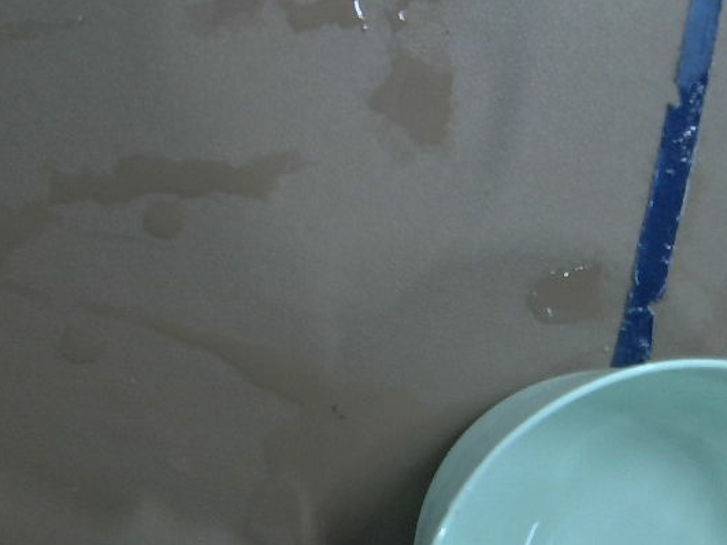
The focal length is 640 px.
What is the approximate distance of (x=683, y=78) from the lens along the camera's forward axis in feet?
0.584

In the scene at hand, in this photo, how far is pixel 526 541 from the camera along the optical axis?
16.6cm

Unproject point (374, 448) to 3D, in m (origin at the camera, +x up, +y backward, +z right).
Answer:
(-0.047, -0.169, 0.003)

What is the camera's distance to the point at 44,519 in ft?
0.518

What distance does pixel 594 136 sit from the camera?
175 millimetres

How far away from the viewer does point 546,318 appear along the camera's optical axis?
0.573 ft

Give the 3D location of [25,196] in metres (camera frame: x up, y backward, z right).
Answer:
(0.019, -0.155, -0.084)

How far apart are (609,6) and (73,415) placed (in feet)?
0.582

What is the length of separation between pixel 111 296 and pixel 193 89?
5.6 cm

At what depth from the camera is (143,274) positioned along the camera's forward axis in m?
0.160

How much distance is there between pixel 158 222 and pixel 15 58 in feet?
0.172

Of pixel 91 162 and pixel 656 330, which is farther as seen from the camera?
pixel 656 330

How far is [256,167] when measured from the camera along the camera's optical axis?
163mm

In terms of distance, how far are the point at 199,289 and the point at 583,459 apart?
109 millimetres

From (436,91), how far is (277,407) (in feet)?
0.304

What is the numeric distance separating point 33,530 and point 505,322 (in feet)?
0.437

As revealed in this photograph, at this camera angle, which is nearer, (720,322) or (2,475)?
(2,475)

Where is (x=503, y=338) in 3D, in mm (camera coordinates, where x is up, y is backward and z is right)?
(-18, -173, 38)

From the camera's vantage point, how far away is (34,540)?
158 millimetres

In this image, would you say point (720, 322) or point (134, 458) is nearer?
point (134, 458)

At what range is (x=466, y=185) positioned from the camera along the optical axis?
17.0 centimetres
